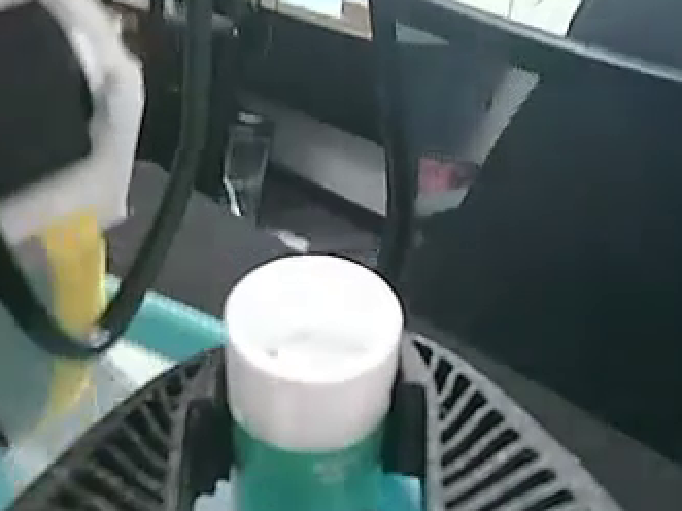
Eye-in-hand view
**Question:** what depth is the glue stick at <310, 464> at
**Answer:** Judging by eye, the glue stick at <310, 464> is 12.1 cm from the camera.

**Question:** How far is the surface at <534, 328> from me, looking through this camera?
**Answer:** The surface at <534, 328> appears at a camera distance of 76.4 cm.

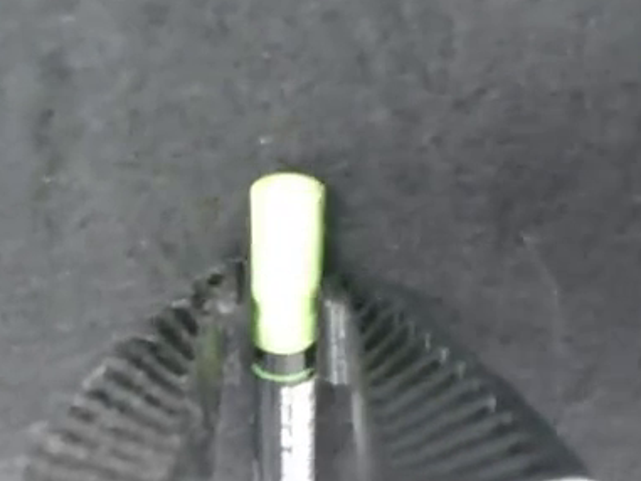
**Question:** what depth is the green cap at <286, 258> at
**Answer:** Judging by eye, the green cap at <286, 258> is 11.2 cm from the camera.

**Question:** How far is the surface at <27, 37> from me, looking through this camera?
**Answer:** The surface at <27, 37> appears at a camera distance of 10.1 cm.

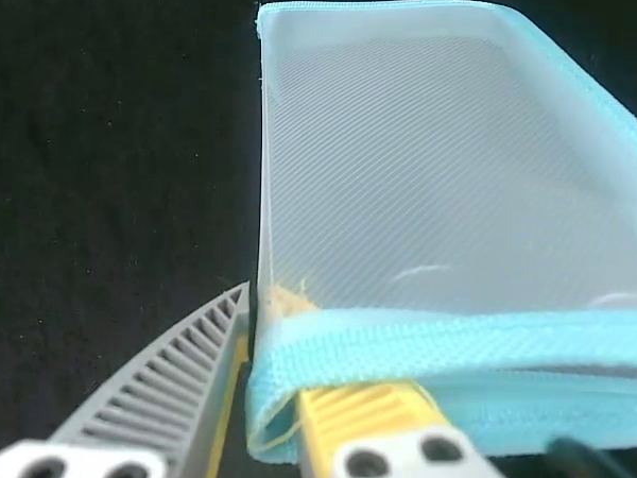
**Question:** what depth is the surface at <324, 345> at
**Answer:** Judging by eye, the surface at <324, 345> is 9.4 cm from the camera.

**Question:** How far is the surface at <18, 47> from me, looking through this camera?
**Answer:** The surface at <18, 47> appears at a camera distance of 24.6 cm.

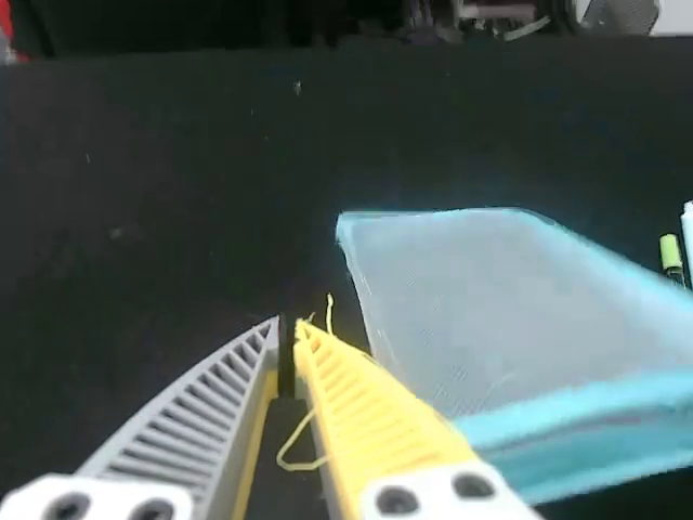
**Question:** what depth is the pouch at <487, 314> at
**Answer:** Judging by eye, the pouch at <487, 314> is 29.2 cm from the camera.

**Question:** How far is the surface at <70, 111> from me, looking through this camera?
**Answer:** The surface at <70, 111> appears at a camera distance of 45.8 cm.

